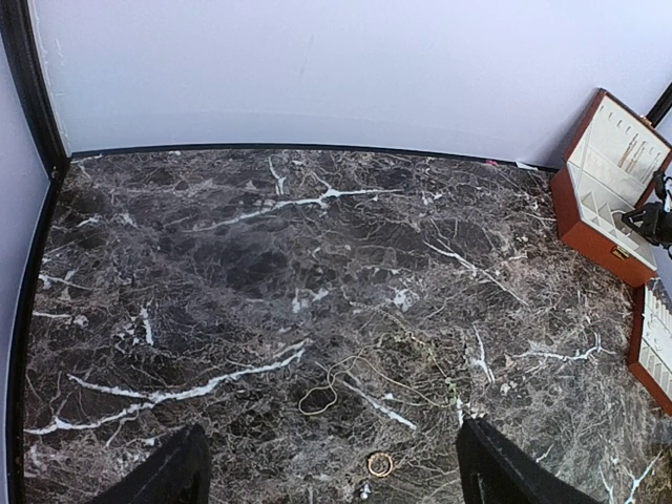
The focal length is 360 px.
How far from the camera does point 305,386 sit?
311 mm

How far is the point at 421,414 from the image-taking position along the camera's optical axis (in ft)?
1.04

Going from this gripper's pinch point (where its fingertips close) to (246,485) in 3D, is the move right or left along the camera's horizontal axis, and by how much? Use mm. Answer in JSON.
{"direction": "left", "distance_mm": 69}

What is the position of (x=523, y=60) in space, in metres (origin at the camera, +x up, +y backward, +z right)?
(0.301, -0.451, 0.307)

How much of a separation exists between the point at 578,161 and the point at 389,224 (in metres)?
0.47

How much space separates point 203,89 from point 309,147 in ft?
0.56

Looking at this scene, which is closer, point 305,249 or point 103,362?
point 103,362

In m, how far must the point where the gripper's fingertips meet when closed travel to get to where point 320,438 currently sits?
0.22

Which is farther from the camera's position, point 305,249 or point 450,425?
point 305,249

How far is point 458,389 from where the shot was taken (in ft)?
1.12

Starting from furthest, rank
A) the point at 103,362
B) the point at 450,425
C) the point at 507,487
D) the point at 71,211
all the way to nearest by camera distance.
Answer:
the point at 71,211 > the point at 450,425 > the point at 103,362 > the point at 507,487

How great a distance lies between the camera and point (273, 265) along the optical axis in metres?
0.38

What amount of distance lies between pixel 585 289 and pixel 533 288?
13.0 cm

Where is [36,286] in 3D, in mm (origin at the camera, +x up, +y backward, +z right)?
(-35, -293, -307)

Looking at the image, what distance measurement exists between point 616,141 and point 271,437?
78.0 centimetres

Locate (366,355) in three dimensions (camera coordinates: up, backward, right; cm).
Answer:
(-10.0, -34.3, 3.9)

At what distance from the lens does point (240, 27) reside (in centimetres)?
35.5

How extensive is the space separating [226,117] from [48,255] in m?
0.29

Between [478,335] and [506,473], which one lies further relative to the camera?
[478,335]

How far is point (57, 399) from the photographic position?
24.2 centimetres

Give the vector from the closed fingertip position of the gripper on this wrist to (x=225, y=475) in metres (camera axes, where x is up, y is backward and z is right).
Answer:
(-0.128, -0.158, -0.086)

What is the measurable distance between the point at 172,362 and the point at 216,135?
1.052 feet

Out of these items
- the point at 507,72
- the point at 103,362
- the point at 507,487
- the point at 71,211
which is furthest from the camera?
the point at 507,72

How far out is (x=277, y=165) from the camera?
1.527 ft

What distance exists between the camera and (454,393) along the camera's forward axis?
1.105 feet

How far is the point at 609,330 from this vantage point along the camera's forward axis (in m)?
0.44

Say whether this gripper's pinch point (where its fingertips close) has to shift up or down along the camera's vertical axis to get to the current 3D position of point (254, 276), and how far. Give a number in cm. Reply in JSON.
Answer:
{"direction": "up", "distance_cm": 3.0}
